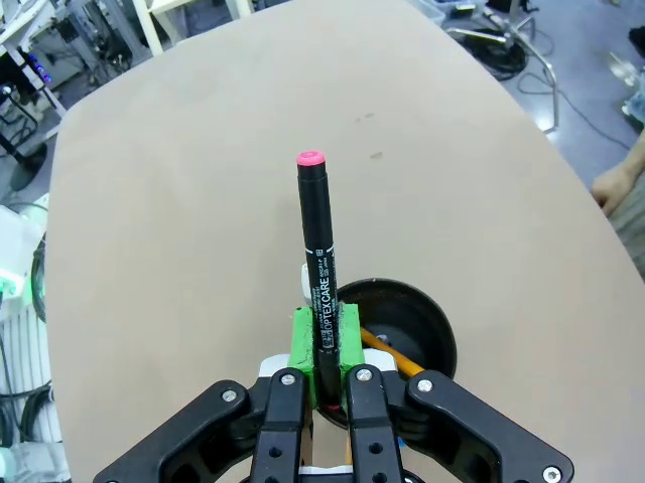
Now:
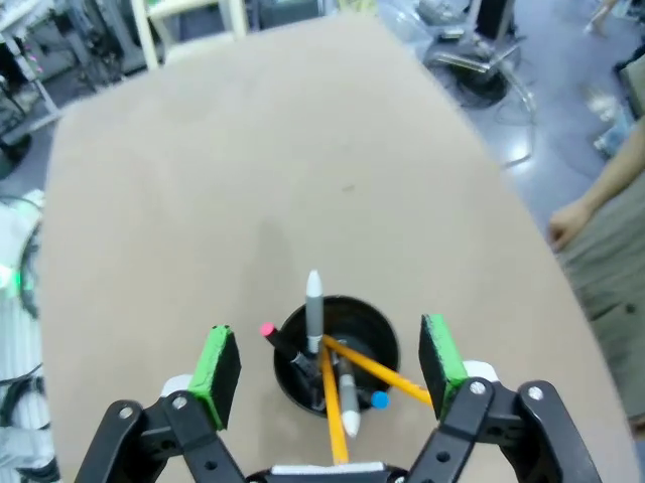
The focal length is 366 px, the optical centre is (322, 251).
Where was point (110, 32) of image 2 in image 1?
[115, 35]
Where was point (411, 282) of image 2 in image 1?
[457, 259]
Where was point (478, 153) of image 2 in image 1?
[515, 114]
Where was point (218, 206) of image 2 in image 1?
[232, 189]
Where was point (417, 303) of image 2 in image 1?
[466, 283]
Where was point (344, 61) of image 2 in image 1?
[359, 28]
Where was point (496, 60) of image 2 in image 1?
[511, 33]
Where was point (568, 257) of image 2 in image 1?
[617, 225]
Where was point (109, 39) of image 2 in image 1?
[115, 42]
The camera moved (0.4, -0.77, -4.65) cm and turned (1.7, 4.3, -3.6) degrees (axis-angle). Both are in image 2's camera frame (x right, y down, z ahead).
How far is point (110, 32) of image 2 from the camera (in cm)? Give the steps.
In image 1: (115, 35)
Lens distortion: too large to triangulate
Estimated depth ≈ 162.6 cm
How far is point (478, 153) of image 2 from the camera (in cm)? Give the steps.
In image 1: (515, 114)
Lens distortion: too large to triangulate
Estimated depth ≈ 41.2 cm
